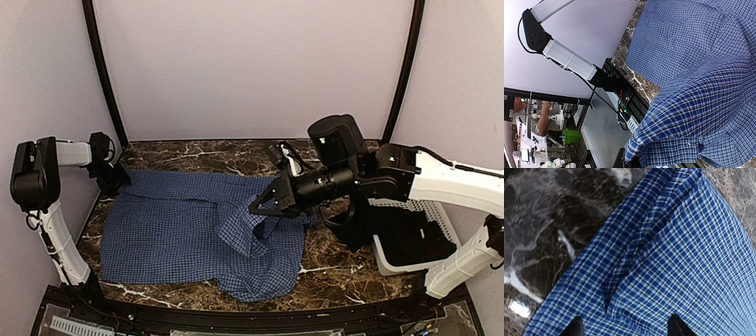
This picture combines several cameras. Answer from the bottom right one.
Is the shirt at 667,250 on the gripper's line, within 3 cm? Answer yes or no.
No
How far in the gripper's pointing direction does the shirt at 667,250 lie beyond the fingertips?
3.2 cm
